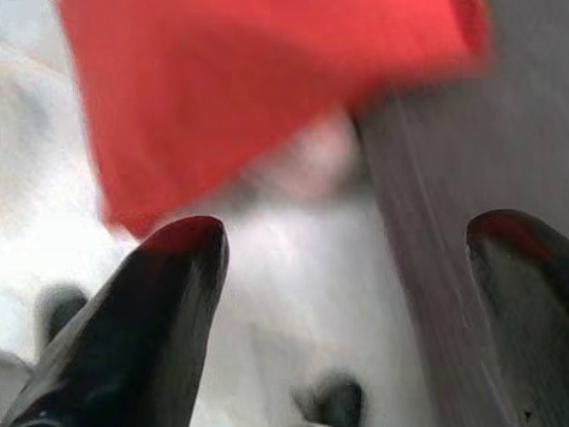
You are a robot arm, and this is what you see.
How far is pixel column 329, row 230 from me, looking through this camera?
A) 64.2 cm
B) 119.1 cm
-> A)
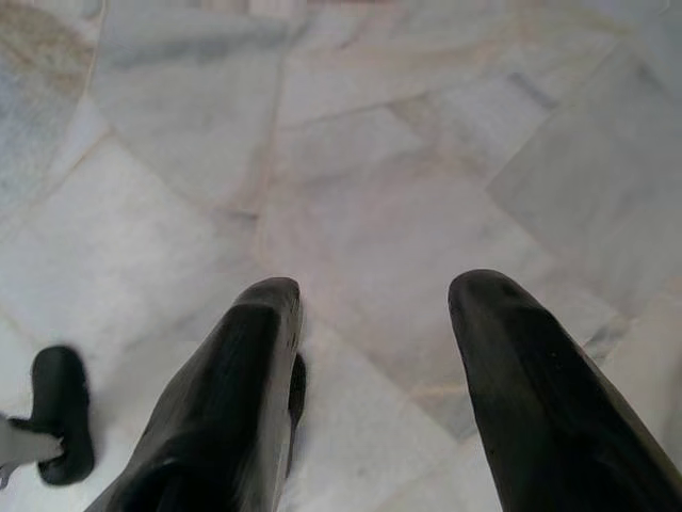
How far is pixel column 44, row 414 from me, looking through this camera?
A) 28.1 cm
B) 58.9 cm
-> B)
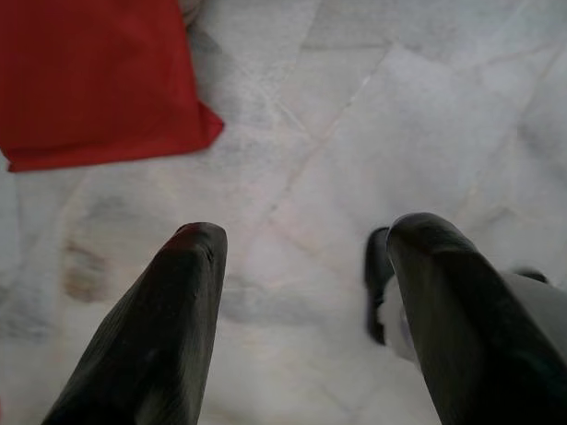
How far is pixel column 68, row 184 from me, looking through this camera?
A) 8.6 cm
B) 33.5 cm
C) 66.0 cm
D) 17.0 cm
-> C)
